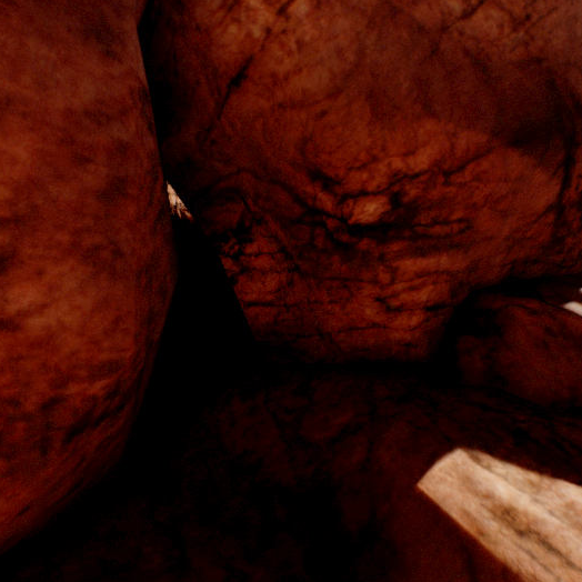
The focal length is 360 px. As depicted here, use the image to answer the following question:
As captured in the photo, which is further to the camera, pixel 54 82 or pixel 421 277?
pixel 421 277

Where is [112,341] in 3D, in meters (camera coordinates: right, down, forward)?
(-1.83, 0.51, 3.54)

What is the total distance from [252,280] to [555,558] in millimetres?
5615

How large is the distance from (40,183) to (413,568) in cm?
544

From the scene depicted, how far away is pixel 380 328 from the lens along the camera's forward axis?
7.00 meters

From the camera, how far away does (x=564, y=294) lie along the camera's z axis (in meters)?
6.92

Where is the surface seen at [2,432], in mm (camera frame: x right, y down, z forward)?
(-2473, 1211, 2930)

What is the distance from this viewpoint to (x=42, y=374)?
306 cm

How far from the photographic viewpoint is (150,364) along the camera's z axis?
5315 mm

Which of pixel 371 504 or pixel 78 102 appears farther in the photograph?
pixel 371 504

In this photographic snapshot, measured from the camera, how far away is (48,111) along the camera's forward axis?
2722 mm

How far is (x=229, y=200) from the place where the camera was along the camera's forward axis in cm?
644

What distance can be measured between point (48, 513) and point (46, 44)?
457cm

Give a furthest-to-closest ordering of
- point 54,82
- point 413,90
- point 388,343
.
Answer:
point 388,343, point 413,90, point 54,82

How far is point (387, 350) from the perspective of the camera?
7.23 meters

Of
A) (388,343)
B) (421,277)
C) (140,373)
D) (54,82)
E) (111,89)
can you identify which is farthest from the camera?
(388,343)

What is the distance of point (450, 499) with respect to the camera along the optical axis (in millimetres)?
4503

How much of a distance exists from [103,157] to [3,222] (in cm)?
106

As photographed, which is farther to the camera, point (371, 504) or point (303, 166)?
point (303, 166)

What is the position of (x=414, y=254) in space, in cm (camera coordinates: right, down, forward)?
(206, -61, 608)

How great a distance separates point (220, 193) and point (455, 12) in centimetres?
450

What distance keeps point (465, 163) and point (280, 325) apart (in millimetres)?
4362

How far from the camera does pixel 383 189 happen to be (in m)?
5.58
